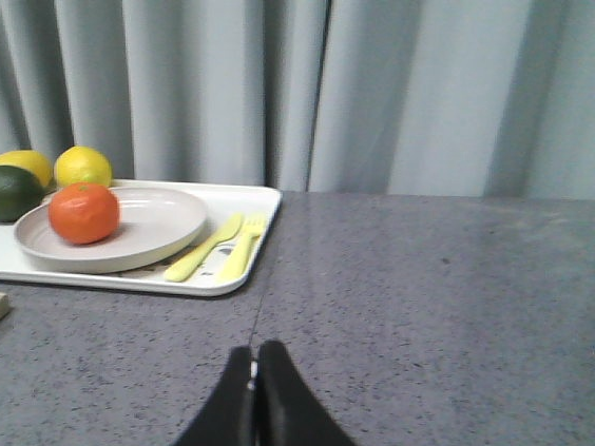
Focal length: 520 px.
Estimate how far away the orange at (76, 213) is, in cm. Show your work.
Real size ~ 6.9 cm
Edge pixels: (49, 213), (119, 213)
Size in the image = 119 - 49 = 70 px
Distance from the camera = focal length * real size / size in the image = 520 * 6.9 / 70 = 51.3 cm
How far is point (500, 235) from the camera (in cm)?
57.6
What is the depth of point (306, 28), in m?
0.622
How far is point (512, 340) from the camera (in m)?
0.399
